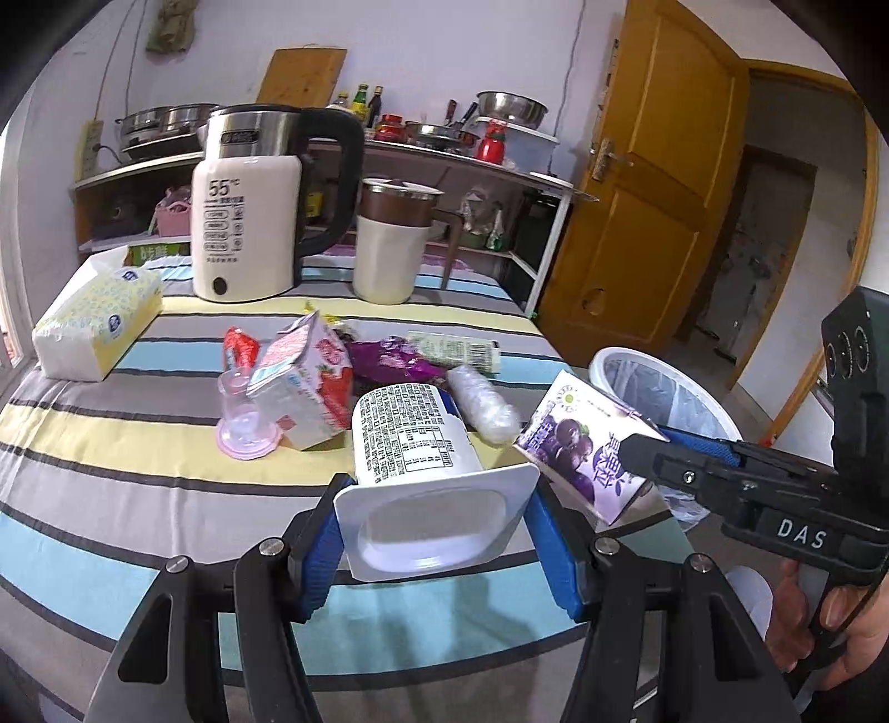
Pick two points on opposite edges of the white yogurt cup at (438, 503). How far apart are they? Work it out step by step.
True size ≈ 7.5 cm
Endpoints: (416, 383), (451, 569)
Size in pixels = √((451 - 416)² + (569 - 383)²) = 189 px
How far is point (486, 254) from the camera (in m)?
1.39
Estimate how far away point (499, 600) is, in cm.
14.3
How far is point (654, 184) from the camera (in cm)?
97.2
